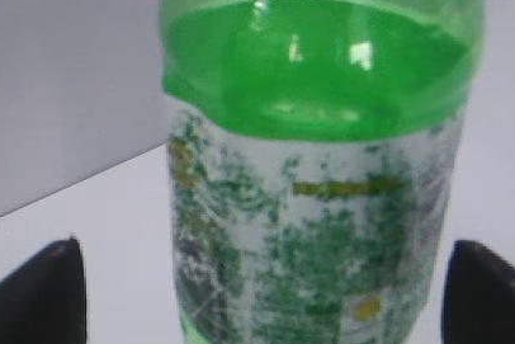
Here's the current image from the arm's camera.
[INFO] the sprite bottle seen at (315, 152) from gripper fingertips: 3.2 centimetres
